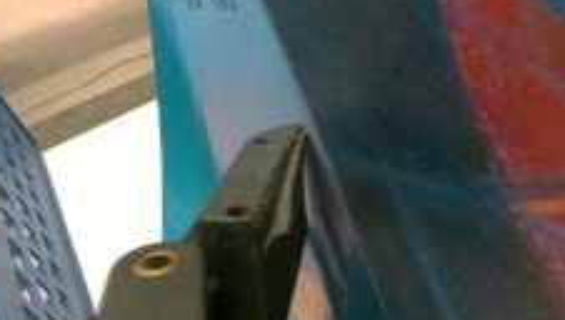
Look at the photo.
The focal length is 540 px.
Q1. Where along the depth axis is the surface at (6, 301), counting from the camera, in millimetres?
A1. The camera is 185 millimetres from the surface at (6, 301).

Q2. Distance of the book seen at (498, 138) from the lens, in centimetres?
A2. The camera is 5.8 centimetres from the book seen at (498, 138).

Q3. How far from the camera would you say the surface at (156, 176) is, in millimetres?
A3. Estimated at 330 millimetres.

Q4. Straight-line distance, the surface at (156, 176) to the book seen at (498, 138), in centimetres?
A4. Looks like 28.8 centimetres.

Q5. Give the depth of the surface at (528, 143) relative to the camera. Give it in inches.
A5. I'd estimate 2.1 inches.

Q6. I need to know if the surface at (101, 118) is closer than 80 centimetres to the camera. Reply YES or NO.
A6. NO

